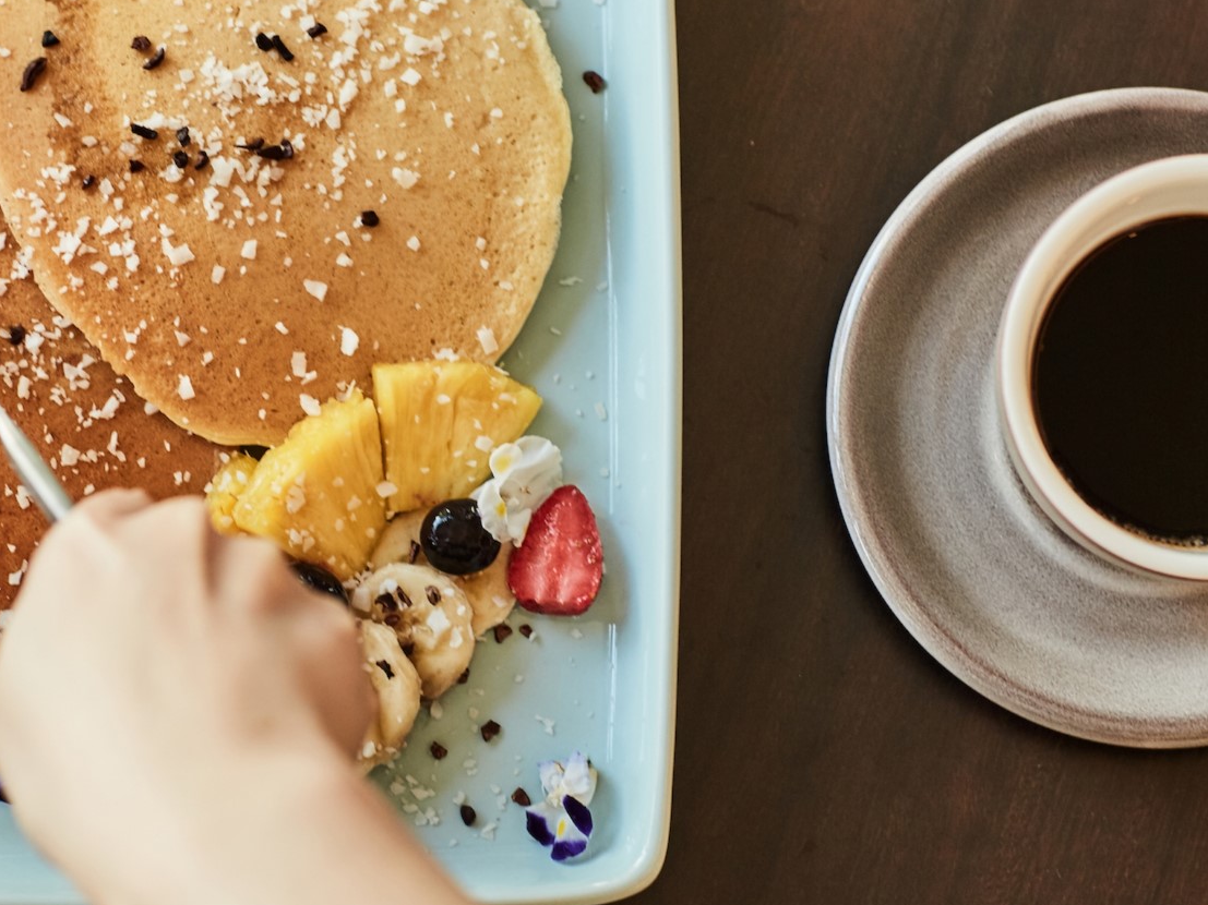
The image puts the ceramic saucer at a depth of 414 millimetres.
Relative to the camera, point (90, 149) sits at a depth of 433 millimetres.
From the viewpoint of this photo, the fruit garnish pile is 429 millimetres away.
The distance from the camera to the round pancake at (244, 74) is 431 millimetres.
The z-distance from the camera to point (709, 208) is 448 millimetres.
The Euclidean distance from the fruit garnish pile at (419, 523) to the ceramic saucer at (1008, 547) measures 134 millimetres.
